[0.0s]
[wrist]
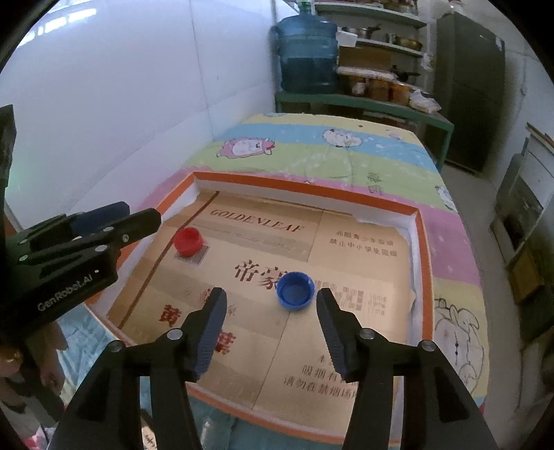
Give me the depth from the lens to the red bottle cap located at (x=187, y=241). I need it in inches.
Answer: 8.2
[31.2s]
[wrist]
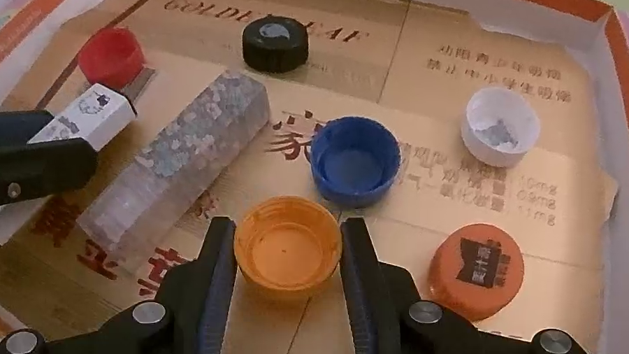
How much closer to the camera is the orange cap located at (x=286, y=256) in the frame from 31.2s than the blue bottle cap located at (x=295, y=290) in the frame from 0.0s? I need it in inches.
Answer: 2.0
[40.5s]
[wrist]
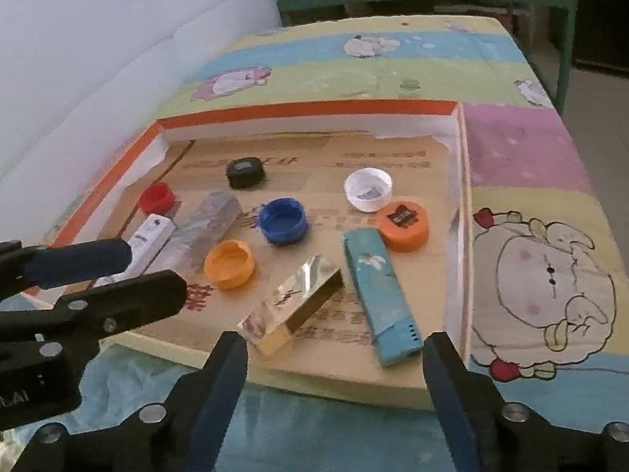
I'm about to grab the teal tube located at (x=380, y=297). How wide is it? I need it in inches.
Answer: 0.9
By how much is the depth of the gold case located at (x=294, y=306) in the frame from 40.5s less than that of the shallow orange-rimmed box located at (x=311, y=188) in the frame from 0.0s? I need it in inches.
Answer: 2.1
